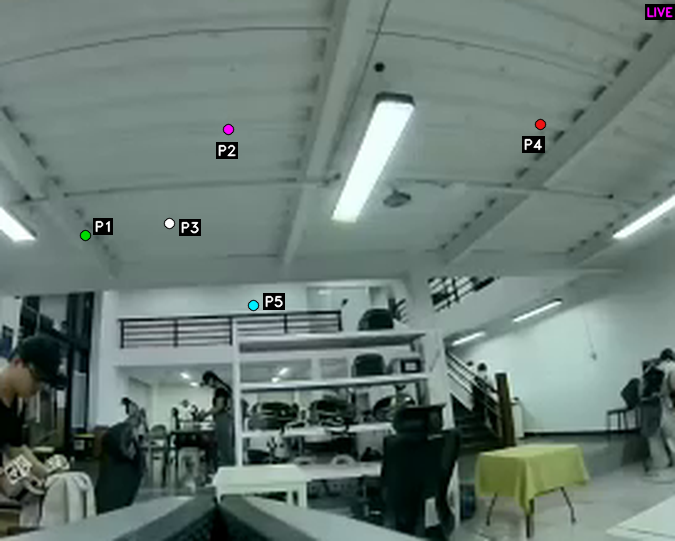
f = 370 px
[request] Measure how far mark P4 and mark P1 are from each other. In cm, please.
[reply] Around 398 cm
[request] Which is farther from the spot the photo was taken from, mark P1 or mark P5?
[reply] Mark P5
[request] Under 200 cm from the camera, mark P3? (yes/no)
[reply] No
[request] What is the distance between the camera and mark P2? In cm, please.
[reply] Around 241 cm
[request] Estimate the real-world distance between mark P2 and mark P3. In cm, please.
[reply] Around 135 cm
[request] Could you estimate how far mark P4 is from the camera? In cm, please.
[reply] Around 283 cm
